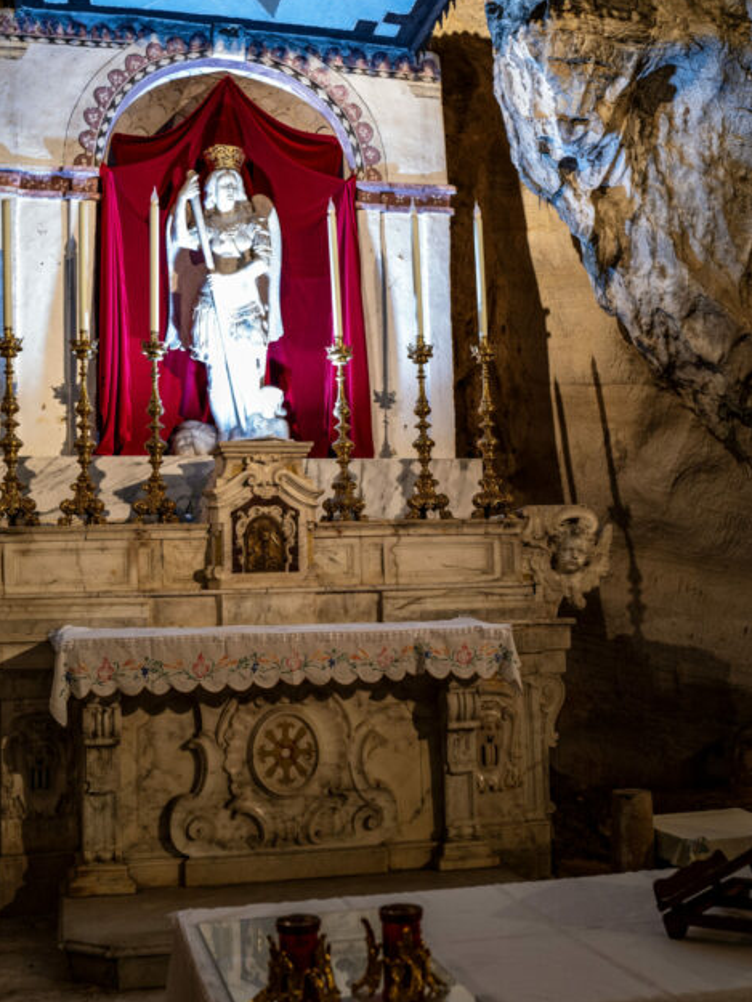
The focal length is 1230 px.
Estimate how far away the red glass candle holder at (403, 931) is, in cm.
274.8
